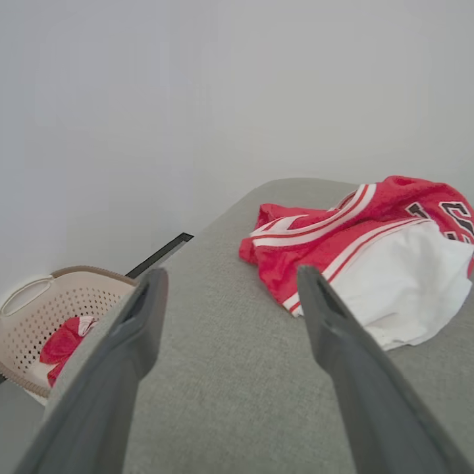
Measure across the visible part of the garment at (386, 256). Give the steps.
Real span ≈ 23.8 cm
Opposite edges: (259, 209), (470, 287)
Span in pixels = √((470 - 259)² + (287 - 209)²) = 225 px
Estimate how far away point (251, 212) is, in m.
0.46
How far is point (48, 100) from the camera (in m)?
0.58
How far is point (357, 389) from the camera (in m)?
0.07
